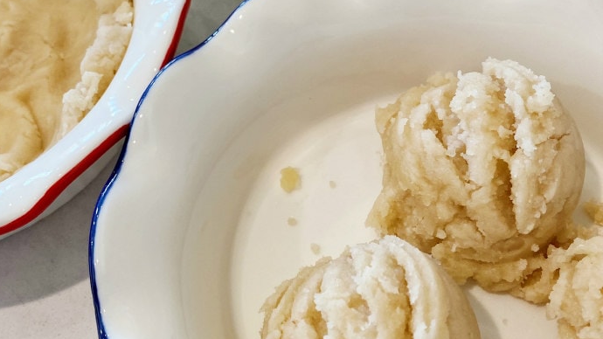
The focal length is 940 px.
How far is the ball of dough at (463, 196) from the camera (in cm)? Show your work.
Edges: (490, 59), (490, 292)
Real size ≈ 5.7 cm
Size in the image = 292 - 59 = 233 px
Distance from the camera = focal length · real size / size in the image = 940 · 5.7 / 233 = 23.0 cm
